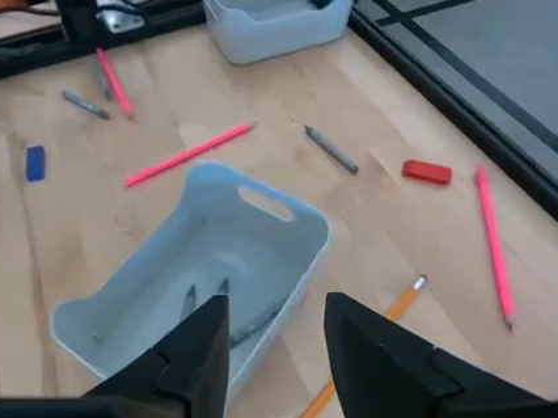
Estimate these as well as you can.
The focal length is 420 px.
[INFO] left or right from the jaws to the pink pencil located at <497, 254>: right
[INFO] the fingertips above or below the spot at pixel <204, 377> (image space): above
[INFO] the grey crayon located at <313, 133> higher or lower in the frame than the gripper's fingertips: higher
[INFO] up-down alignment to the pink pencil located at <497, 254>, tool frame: down 9.7 cm
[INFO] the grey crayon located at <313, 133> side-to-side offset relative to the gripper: right 8.1 cm
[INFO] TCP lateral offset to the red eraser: right 19.1 cm
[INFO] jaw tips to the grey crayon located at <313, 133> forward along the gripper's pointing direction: 41.1 cm
